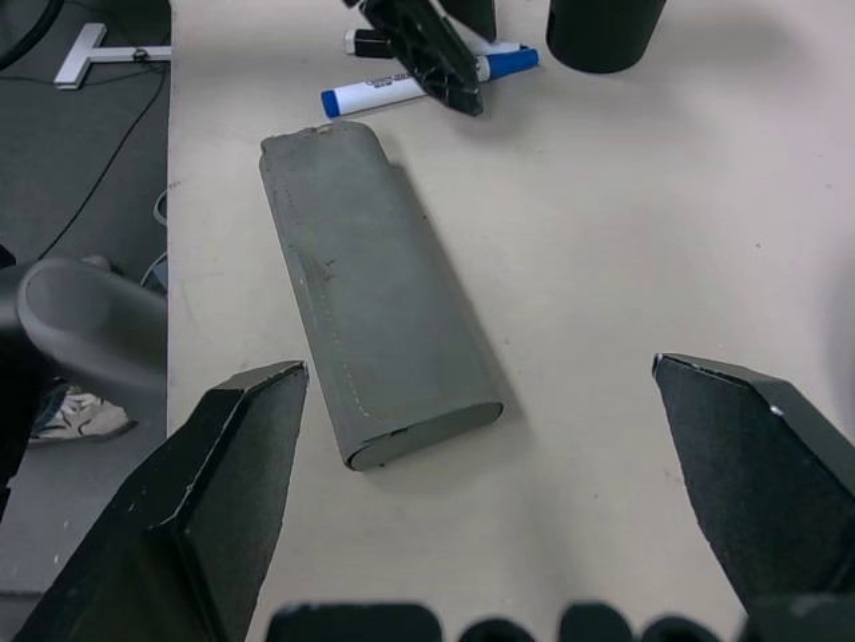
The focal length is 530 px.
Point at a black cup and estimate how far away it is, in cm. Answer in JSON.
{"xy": [597, 36], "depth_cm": 26.6}
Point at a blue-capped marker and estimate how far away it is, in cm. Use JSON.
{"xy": [369, 94], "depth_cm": 26.4}
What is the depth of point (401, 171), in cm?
24.9
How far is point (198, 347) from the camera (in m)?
0.201
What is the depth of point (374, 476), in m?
0.181
